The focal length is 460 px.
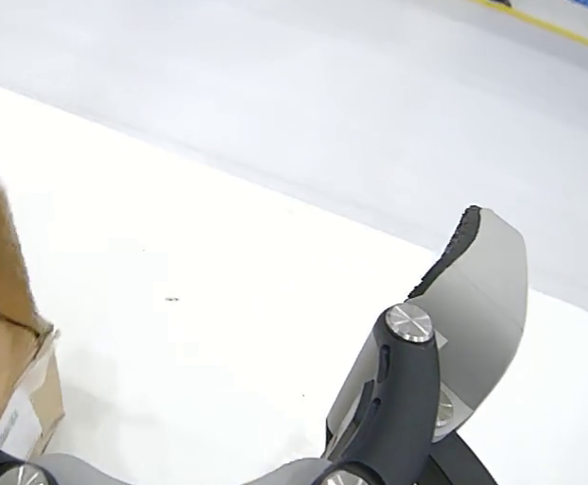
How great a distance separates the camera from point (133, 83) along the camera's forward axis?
4.308 ft

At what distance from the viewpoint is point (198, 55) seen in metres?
1.479

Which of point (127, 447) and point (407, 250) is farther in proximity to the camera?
point (407, 250)

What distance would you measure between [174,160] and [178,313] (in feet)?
0.503

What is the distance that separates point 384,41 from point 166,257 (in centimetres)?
182.9

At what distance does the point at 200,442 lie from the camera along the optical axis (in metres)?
0.311

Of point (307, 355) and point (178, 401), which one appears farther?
point (307, 355)

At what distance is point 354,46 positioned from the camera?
1819 millimetres

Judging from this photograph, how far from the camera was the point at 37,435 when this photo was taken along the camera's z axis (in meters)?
0.222

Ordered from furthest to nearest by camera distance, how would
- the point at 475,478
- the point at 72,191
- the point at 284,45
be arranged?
1. the point at 284,45
2. the point at 72,191
3. the point at 475,478

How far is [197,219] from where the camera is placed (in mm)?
398

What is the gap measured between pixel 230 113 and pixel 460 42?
1.319 meters

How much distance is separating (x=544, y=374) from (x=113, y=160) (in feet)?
1.435

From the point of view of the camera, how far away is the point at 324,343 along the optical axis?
385 millimetres

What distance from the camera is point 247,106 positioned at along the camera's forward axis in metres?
1.434

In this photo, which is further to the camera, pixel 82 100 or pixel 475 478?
pixel 82 100

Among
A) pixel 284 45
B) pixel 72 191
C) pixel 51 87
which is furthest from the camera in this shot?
pixel 284 45

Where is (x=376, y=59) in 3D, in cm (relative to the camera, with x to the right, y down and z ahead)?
(30.4, -71.3, 182.6)

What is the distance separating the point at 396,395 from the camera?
0.079 meters

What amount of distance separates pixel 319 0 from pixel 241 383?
1961 mm

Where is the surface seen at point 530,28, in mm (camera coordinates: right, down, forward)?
(1217, -1099, 2486)

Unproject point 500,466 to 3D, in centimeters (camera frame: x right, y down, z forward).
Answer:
(15.3, 17.3, 39.1)

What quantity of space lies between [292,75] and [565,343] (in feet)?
4.353
